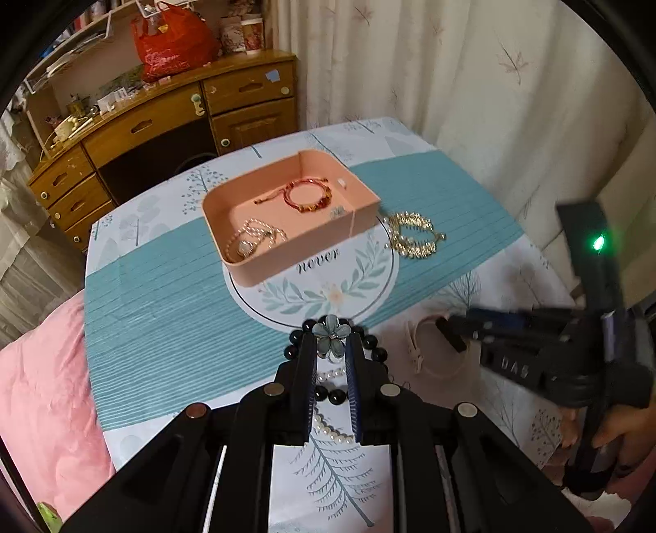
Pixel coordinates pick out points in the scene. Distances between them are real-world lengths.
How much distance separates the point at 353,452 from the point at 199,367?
0.546 feet

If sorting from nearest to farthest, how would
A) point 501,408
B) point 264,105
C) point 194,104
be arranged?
point 501,408
point 194,104
point 264,105

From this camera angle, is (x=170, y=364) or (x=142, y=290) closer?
(x=170, y=364)

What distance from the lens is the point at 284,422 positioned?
64mm

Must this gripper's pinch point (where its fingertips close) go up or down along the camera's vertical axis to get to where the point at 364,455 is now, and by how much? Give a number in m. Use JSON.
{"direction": "down", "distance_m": 0.124}

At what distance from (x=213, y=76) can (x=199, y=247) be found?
2.423 ft

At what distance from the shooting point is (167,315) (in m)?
0.240

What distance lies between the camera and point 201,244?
28.7 cm

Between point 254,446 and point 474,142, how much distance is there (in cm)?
49.5

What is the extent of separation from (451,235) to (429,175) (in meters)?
0.130

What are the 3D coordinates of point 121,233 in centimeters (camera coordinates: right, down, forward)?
(-32.5, -7.1, 29.7)

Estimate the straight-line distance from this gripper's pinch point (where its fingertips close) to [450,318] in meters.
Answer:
0.129

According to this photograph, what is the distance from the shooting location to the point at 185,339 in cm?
22.9

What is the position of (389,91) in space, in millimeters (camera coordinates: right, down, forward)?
(155, -461, 485)

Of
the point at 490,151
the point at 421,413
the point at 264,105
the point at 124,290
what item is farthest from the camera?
the point at 264,105

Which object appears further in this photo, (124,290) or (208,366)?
(124,290)

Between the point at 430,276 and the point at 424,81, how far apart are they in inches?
17.36

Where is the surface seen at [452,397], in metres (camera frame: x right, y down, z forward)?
(0.125, 0.118, 0.209)

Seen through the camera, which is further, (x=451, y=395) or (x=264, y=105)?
(x=264, y=105)

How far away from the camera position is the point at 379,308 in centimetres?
25.5

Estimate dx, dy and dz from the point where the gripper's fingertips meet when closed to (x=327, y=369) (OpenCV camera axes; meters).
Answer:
(0.001, 0.050, 0.092)

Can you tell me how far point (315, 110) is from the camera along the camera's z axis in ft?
2.439

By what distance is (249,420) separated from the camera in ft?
0.192

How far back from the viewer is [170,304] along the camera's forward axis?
247 mm

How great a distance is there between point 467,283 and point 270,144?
1.261 feet

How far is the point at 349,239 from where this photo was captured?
297 mm

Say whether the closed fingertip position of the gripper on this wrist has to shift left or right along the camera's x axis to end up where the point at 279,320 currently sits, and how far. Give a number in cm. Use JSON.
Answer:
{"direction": "left", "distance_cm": 4.7}
